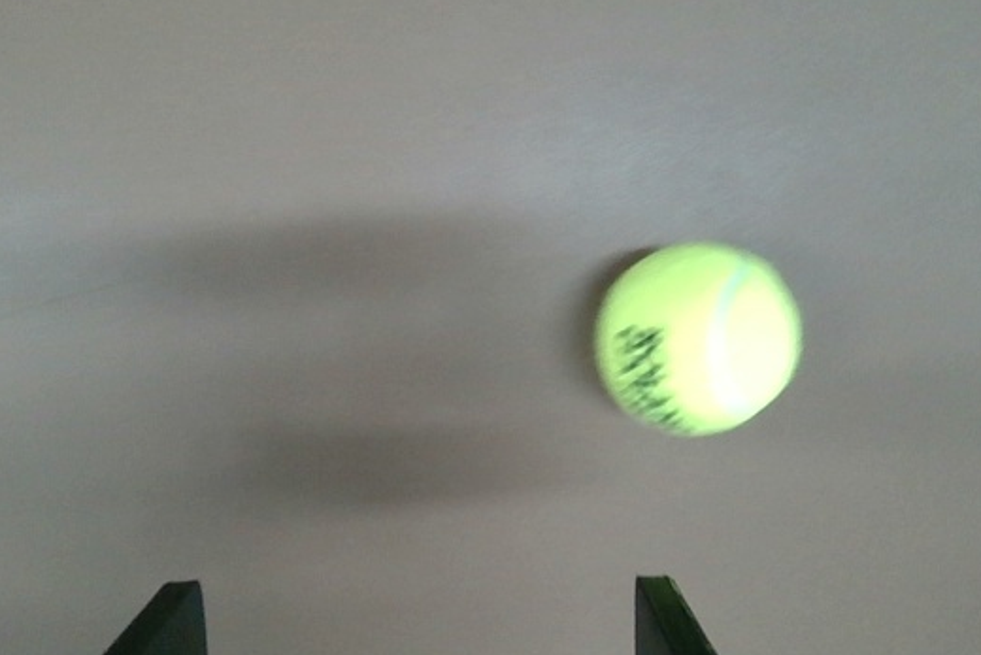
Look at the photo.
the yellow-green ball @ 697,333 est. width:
7.5 centimeters.
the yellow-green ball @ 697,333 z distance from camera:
26.2 centimeters.
